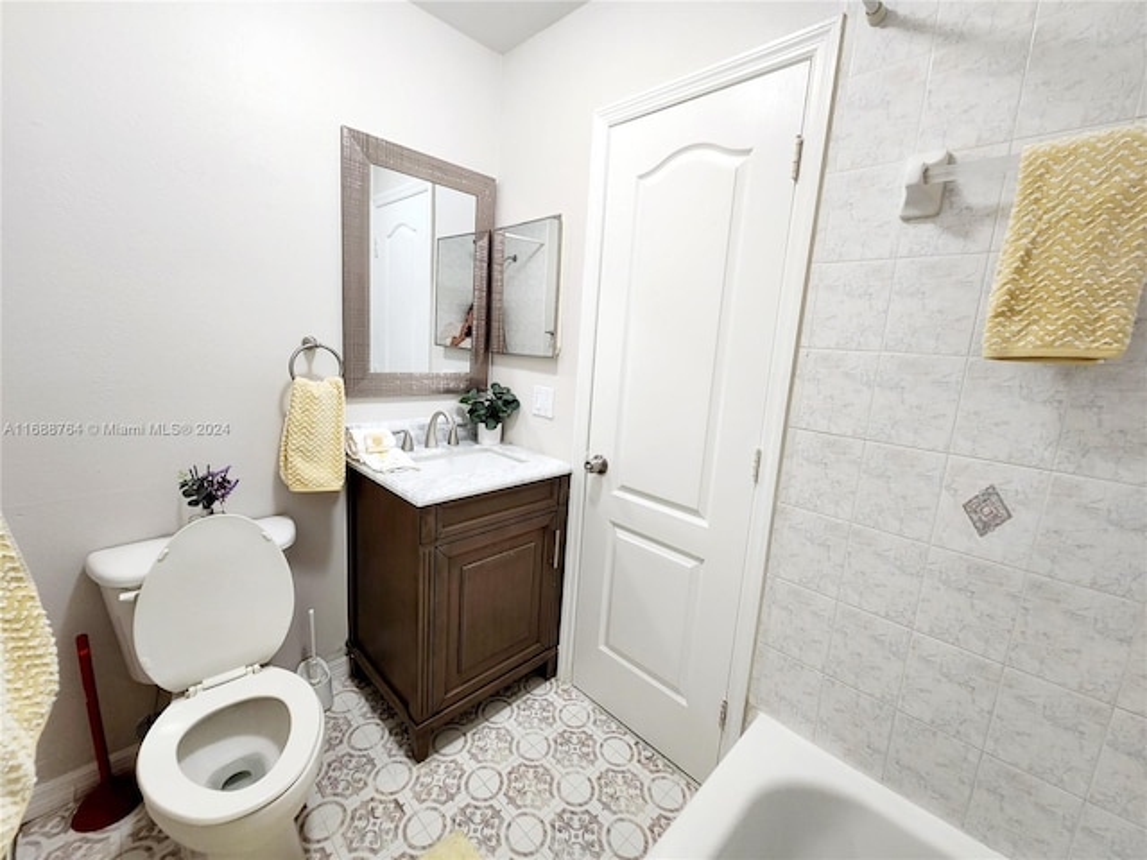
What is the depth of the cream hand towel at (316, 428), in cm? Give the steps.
Edge pixels: (311, 378), (310, 493)
Real size ~ 36.4 cm
Apparent size = sqrt((311 - 310)**2 + (493 - 378)**2) = 115 px
Focal length ~ 490 px
Depth = focal length * real size / apparent size = 490 * 36.4 / 115 = 155.1 cm
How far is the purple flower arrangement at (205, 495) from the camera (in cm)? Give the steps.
Edge pixels: (178, 484), (239, 484)
Real size ~ 17.4 cm
Apparent size = 239 - 178 = 61 px
Depth = focal length * real size / apparent size = 490 * 17.4 / 61 = 139.8 cm
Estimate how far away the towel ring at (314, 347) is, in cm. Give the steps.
Edge pixels: (287, 364), (343, 364)
Real size ~ 18.5 cm
Apparent size = 343 - 287 = 56 px
Depth = focal length * real size / apparent size = 490 * 18.5 / 56 = 161.9 cm
